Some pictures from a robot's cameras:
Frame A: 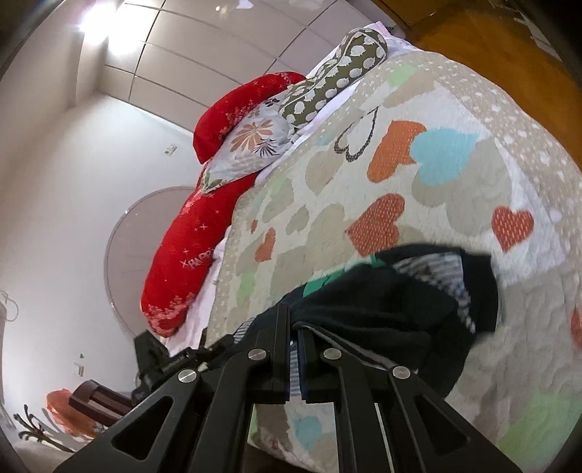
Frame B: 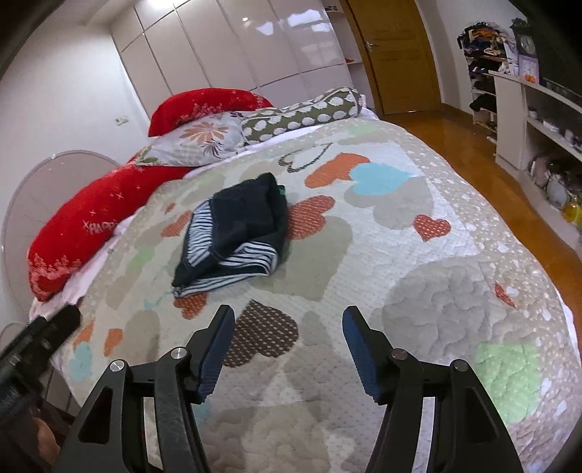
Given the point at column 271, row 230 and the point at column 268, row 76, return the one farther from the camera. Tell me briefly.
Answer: Probably the point at column 268, row 76.
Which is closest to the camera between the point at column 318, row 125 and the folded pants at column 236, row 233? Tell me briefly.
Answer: Looks like the folded pants at column 236, row 233.
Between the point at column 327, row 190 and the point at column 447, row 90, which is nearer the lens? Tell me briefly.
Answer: The point at column 327, row 190.
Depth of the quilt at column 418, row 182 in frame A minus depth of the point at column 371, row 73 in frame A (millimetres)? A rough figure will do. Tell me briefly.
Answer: Looks like -173 millimeters.
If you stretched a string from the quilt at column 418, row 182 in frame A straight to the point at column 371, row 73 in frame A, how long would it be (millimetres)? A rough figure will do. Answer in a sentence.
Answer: That's roughly 402 millimeters.
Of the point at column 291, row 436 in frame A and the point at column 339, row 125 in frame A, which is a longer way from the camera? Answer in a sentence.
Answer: My answer is the point at column 339, row 125 in frame A.
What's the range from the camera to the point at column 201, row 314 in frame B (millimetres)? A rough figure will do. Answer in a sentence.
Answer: It's about 238 millimeters away.
